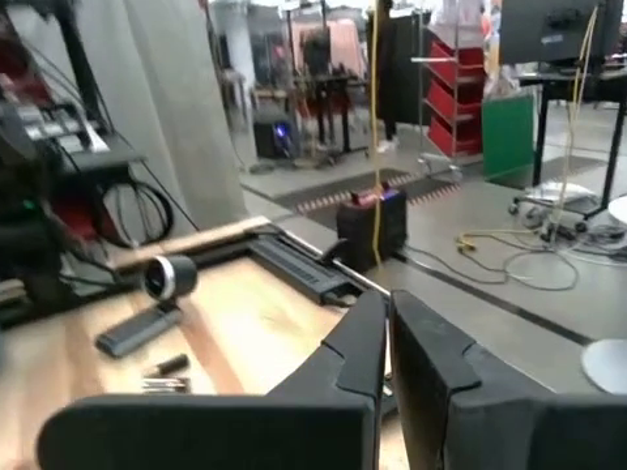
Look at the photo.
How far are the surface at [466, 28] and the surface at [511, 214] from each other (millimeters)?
1772 mm.
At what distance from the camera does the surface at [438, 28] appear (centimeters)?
385.9 cm.
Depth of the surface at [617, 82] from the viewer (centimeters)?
243.5 cm.
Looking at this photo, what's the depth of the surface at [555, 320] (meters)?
1.946 m.
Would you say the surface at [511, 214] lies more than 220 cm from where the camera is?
Yes.
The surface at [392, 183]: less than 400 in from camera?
Yes.
